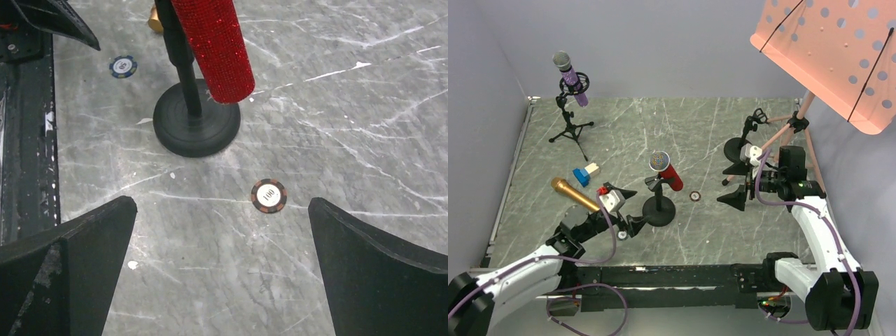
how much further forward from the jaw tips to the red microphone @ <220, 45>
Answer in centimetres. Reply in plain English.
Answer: Around 11.7cm forward.
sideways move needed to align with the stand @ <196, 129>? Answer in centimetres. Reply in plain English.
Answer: 3.6cm left, more or less.
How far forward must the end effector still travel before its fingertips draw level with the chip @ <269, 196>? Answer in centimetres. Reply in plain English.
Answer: 11.3cm more.
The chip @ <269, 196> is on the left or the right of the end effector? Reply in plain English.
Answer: Right, that's it.
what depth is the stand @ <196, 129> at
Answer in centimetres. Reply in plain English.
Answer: I'd say 36.3cm.
